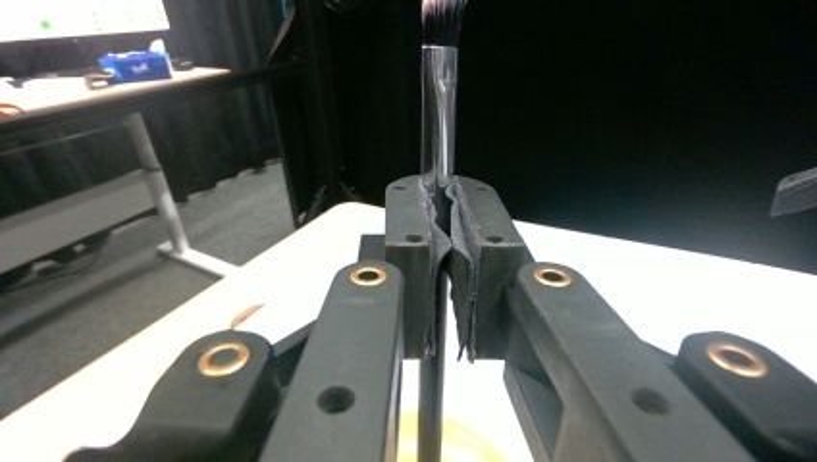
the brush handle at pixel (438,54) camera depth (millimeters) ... 102
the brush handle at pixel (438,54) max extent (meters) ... 0.04
